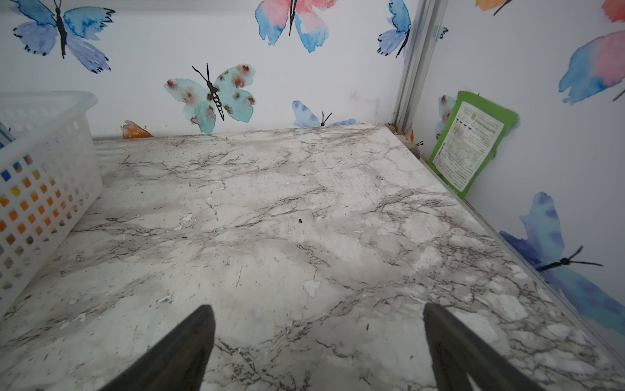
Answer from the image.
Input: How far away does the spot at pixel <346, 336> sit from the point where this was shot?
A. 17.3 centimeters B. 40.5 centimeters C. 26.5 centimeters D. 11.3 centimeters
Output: A.
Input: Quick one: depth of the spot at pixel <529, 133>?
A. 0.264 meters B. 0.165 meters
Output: A.
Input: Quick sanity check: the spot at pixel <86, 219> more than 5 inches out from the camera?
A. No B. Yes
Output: B.
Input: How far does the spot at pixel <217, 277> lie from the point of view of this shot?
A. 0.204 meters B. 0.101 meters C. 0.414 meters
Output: A.
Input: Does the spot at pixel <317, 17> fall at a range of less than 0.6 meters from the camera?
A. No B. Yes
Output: B.
